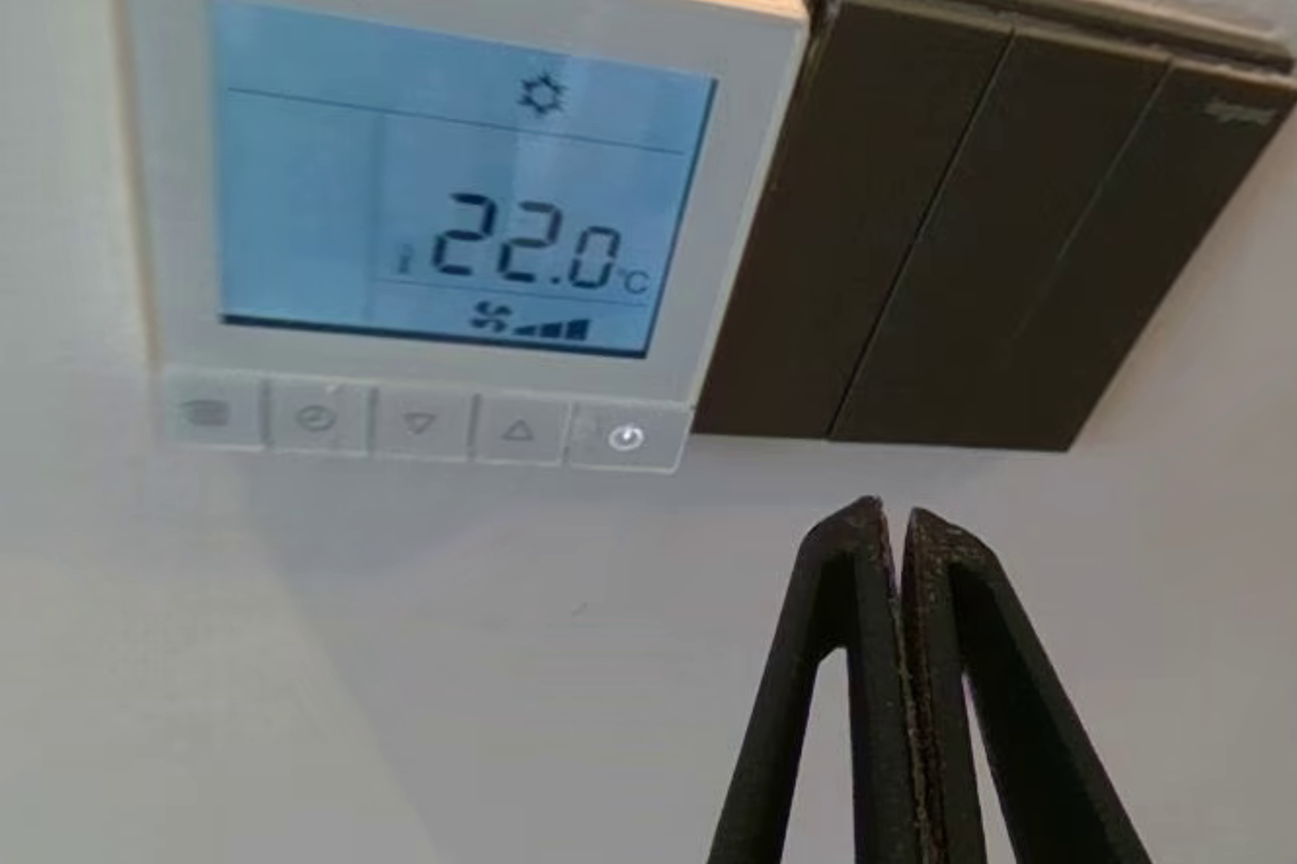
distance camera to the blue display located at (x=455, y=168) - 17.1 cm
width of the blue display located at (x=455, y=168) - 6.2 cm
